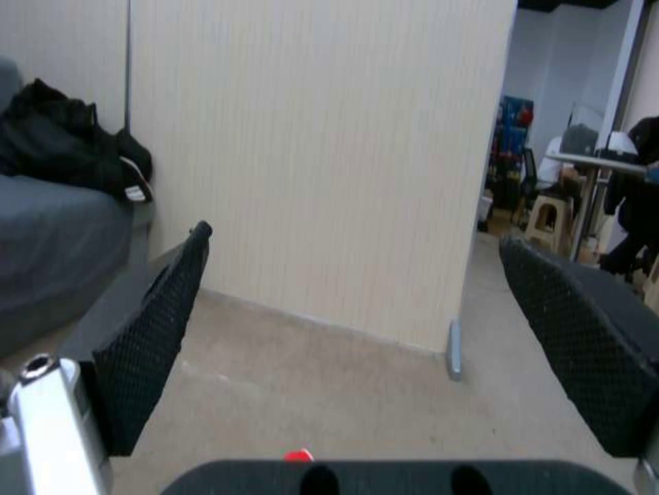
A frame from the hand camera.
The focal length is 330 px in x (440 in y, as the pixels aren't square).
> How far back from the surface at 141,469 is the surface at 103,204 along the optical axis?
37.6 centimetres
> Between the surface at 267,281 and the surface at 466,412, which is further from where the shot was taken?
the surface at 267,281
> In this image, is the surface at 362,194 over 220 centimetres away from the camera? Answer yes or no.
no
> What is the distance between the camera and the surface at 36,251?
80.6 centimetres
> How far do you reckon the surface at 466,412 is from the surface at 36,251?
118.1 centimetres
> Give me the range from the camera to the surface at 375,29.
109.0 centimetres
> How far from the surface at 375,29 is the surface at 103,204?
95.1 centimetres
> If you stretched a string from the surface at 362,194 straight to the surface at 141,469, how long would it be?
85.9 centimetres
